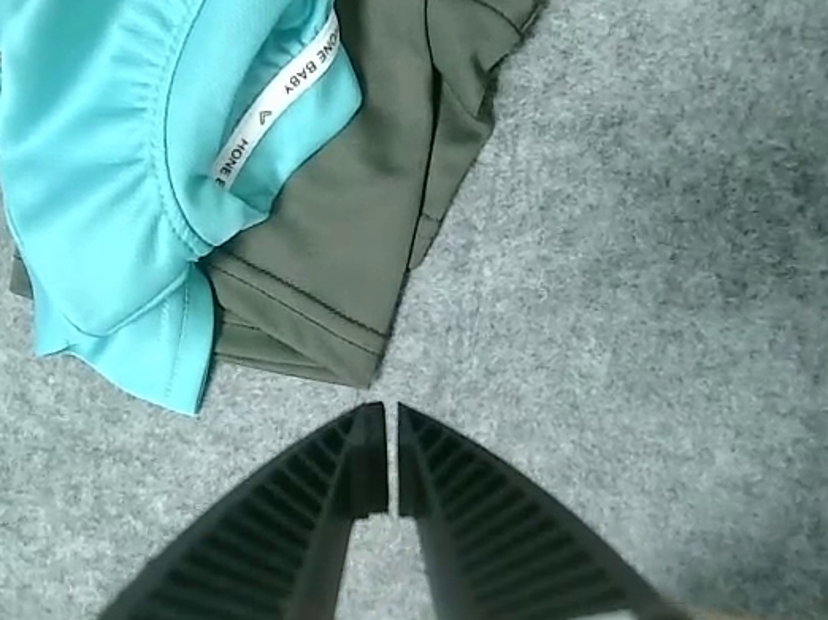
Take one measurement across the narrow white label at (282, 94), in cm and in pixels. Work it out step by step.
Real size ~ 6.0 cm
Edges: (214, 177), (337, 29)
Apparent size = sqrt((337 - 214)**2 + (177 - 29)**2) = 192 px
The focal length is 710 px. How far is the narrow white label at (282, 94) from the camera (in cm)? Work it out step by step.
Distance = focal length * real size / apparent size = 710 * 6.0 / 192 = 22.2 cm
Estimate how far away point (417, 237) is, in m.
0.237
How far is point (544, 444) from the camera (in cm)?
23.5
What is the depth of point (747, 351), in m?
0.222
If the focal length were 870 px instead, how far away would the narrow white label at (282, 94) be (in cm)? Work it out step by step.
Distance = focal length * real size / apparent size = 870 * 6.0 / 192 = 27.2 cm
